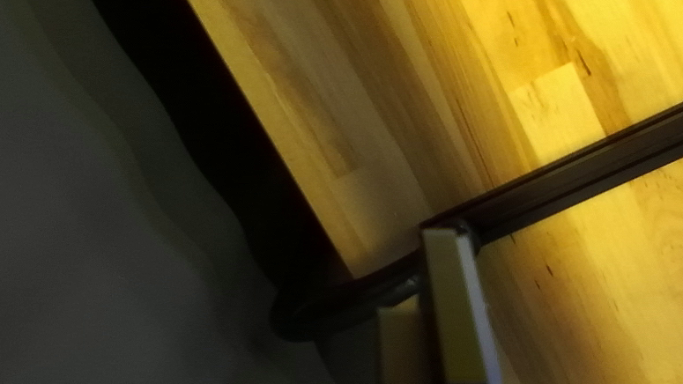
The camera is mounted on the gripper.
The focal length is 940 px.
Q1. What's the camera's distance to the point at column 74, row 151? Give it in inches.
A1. 20

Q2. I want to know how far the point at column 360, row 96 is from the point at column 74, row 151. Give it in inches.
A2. 6

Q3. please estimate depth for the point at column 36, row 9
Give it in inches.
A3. 22

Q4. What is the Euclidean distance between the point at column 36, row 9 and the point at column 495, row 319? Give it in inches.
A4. 12

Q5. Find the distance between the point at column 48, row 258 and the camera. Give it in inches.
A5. 18

